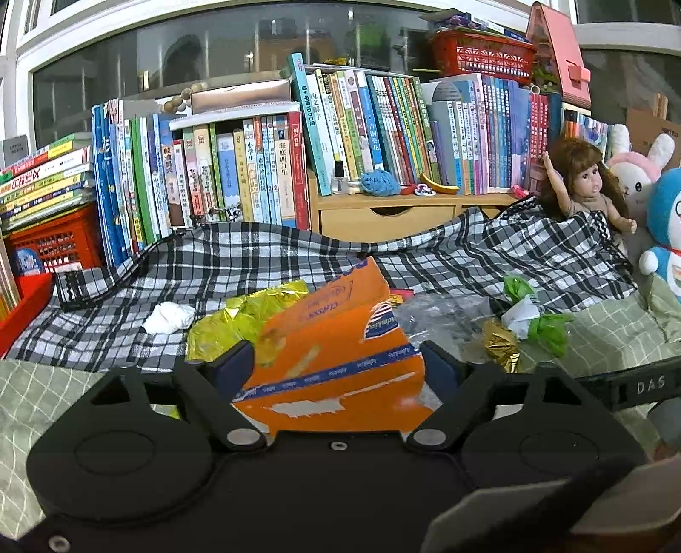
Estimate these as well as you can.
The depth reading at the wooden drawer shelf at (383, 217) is 51 centimetres.
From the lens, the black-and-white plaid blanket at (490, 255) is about 49 centimetres away.
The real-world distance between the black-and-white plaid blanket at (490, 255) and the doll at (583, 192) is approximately 23 centimetres.
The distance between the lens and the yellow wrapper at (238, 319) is 29 centimetres.
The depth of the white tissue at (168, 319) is 33 centimetres.
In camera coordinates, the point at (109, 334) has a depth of 32 centimetres.
